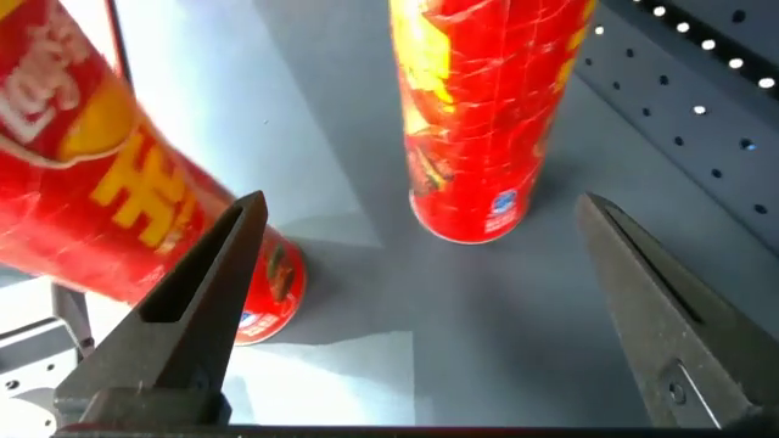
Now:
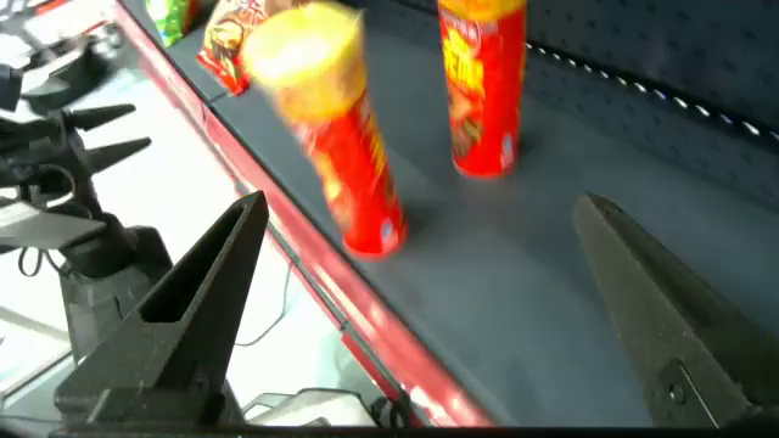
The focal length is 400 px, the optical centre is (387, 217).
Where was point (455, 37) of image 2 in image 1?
out of view
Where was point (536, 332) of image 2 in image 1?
out of view
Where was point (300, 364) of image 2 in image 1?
hidden
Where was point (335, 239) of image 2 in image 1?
hidden
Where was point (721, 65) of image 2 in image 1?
out of view
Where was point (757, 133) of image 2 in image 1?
out of view
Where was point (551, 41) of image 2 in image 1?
out of view
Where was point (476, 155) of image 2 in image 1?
[439, 207]
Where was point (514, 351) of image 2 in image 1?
out of view
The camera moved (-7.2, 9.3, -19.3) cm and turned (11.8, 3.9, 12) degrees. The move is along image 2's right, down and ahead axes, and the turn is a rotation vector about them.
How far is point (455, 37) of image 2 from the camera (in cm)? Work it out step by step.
Same point in image 1: out of view, so can't triangulate
Depth: about 30.1 cm
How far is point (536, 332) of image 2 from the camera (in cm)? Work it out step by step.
Same point in image 1: out of view, so can't triangulate
Depth: about 31.7 cm
